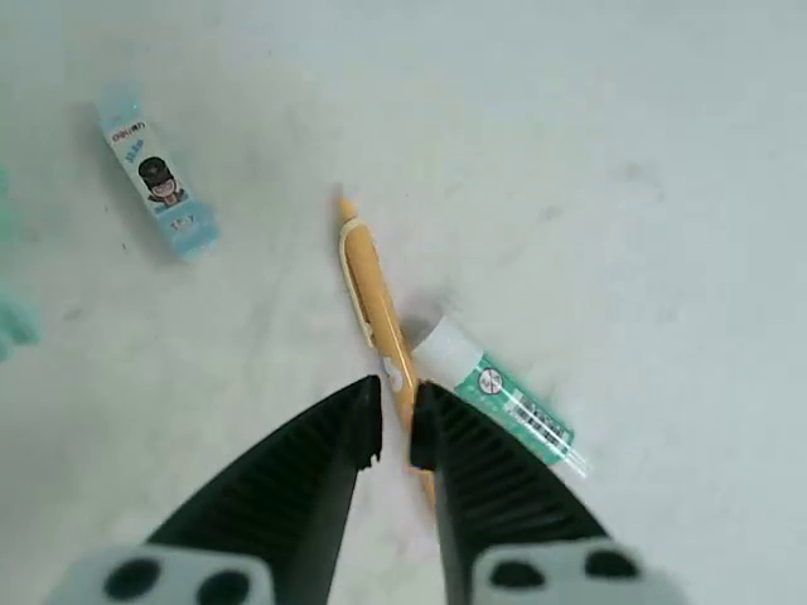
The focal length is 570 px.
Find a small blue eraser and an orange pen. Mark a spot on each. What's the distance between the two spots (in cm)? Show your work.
Small blue eraser: at (185, 221), depth ≈ 20.2 cm
Orange pen: at (368, 290), depth ≈ 22.1 cm
Difference across the image ≈ 6.8 cm
Depth difference = 22.1 − 20.2 = 1.9 cm
Straight-line distance = √(difference across the image² + depth difference²) = √(6.8² + 1.9²) = 7.1 cm
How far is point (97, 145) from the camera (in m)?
0.212
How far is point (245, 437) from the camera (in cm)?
21.6
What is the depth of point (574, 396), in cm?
24.3
